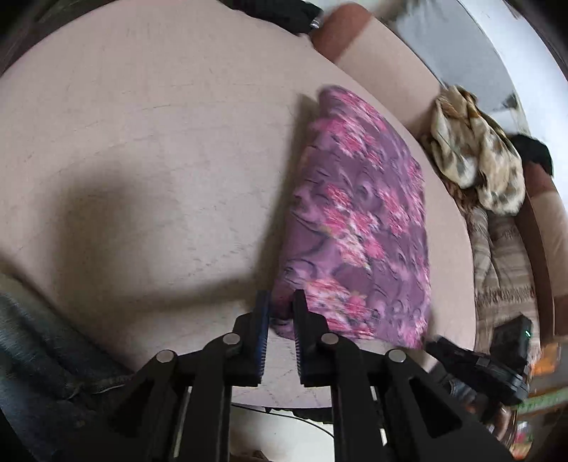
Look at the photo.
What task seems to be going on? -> Probably folding or tidying a cloth item.
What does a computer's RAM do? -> It temporarily holds data in use.
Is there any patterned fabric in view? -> Yes, there is.
What's the camera depth reading for the surface at (342, 192) in metres? -> 0.172
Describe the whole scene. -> A purple item with a pink floral pattern lies on a pale beige padded surface, with the black gripper fingers close to its lower end. Cushions and bunched fabrics sit along the upper right, and dark blue-grey cloth is at the lower left. Another black device, partly blurred, is visible at the lower right.
